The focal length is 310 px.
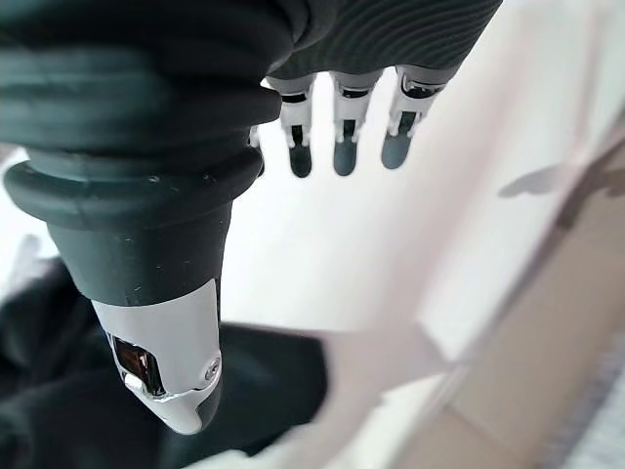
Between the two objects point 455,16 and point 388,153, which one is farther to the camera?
point 388,153

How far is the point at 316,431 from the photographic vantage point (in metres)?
0.243

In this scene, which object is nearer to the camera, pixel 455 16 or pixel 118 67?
pixel 118 67

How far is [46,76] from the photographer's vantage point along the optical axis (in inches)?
1.49

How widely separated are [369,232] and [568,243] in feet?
0.736

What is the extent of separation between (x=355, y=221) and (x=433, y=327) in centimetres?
11.4

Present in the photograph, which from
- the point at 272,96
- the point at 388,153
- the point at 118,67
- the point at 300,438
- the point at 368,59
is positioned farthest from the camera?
the point at 300,438

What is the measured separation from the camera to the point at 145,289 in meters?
0.060

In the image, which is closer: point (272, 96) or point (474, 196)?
point (272, 96)

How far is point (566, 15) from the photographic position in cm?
29.1

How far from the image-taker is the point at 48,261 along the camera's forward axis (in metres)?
0.271

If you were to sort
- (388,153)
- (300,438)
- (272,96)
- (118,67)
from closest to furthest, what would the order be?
(118,67)
(272,96)
(388,153)
(300,438)

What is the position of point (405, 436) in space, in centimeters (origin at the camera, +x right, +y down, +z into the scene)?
(9.7, 16.8, 27.9)

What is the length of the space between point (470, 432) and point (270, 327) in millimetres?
208

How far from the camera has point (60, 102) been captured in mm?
39

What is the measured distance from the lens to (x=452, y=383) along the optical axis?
0.969 feet

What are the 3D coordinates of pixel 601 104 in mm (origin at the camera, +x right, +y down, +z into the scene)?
(281, -135, 282)

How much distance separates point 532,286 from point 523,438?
0.454 feet

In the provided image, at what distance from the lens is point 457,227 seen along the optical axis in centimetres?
26.3

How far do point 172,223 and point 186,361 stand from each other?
0.040 m

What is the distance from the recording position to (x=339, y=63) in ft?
0.299

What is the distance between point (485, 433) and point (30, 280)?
1.378 ft

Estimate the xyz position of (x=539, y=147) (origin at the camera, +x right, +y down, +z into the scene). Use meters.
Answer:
(0.213, -0.090, 0.273)
